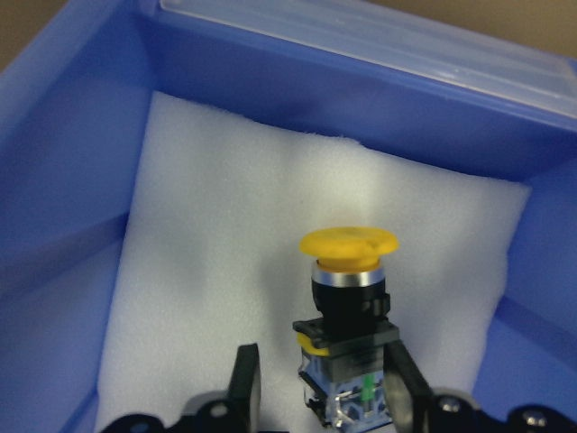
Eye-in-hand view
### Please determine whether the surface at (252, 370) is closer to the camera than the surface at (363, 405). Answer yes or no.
Yes

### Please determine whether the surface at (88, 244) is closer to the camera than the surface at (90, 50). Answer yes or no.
No

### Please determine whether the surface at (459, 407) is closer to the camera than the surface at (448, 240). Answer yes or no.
Yes

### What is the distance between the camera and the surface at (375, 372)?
16.0 centimetres

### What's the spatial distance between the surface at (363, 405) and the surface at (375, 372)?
1.5 centimetres

